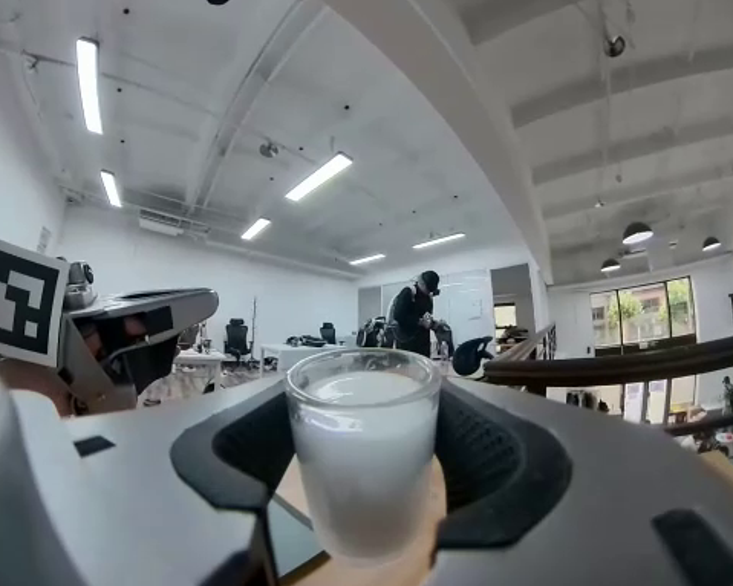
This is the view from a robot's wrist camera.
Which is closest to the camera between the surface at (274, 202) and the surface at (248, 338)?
Between the surface at (248, 338) and the surface at (274, 202), the nearer to the camera turns out to be the surface at (274, 202).

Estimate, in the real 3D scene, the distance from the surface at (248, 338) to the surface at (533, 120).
In the real scene, the surface at (248, 338) and the surface at (533, 120) are separated by 7.25 metres, point to point.

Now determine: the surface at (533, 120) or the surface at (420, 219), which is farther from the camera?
Between the surface at (533, 120) and the surface at (420, 219), the more distant from the lens is the surface at (420, 219).

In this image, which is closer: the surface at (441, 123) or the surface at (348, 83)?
The surface at (441, 123) and the surface at (348, 83) differ in depth, and the closer of them is the surface at (348, 83).

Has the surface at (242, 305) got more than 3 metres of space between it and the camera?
Yep.

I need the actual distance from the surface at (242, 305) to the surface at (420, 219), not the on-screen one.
The distance from the surface at (242, 305) to the surface at (420, 219) is 5.01 metres.

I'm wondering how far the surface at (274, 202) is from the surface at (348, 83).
The distance separating the surface at (348, 83) and the surface at (274, 202) is roughly 3.21 metres.

